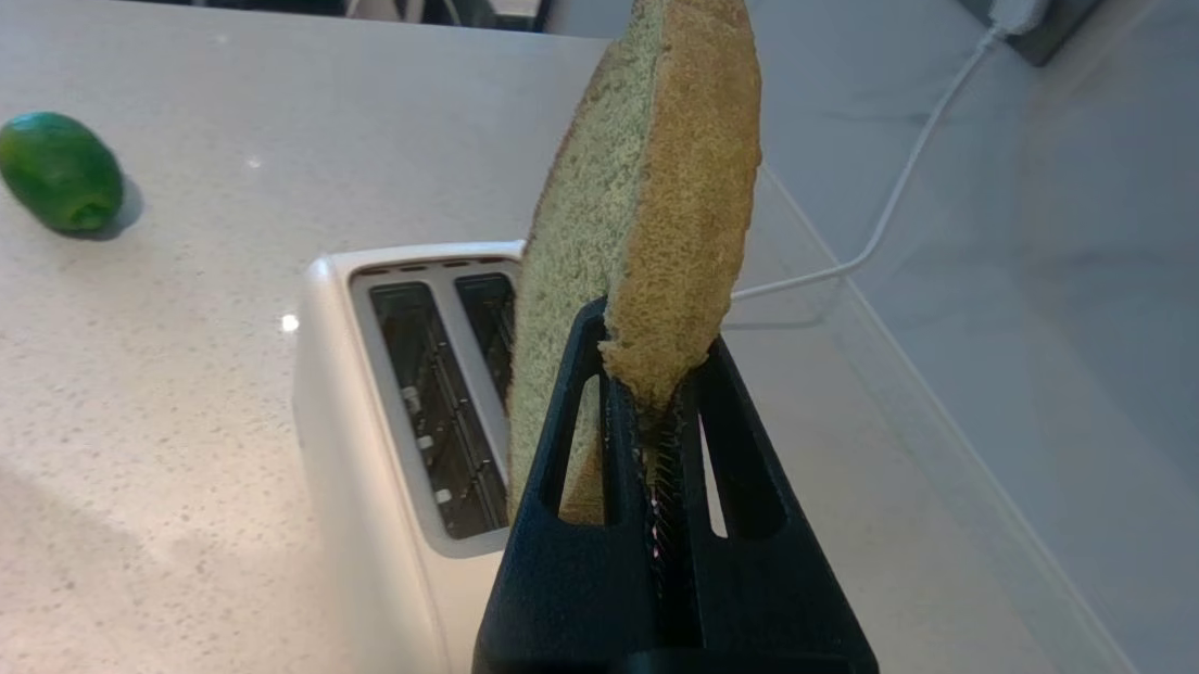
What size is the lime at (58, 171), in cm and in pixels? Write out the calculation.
Actual size ≈ 6.2 cm
Opposite edges: (24, 206), (94, 136)
Size in pixels = √((94 - 24)² + (206 - 136)²) = 99 px
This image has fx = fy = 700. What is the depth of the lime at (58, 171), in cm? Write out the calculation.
Depth = focal length × actual size / size in pixels = 700 × 6.2 / 99 = 43.8 cm
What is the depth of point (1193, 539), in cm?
46.2
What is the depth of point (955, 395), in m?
0.595
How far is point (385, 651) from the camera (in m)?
0.275
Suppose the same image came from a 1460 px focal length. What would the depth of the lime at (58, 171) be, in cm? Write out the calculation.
Depth = focal length × actual size / size in pixels = 1460 × 6.2 / 99 = 91.4 cm
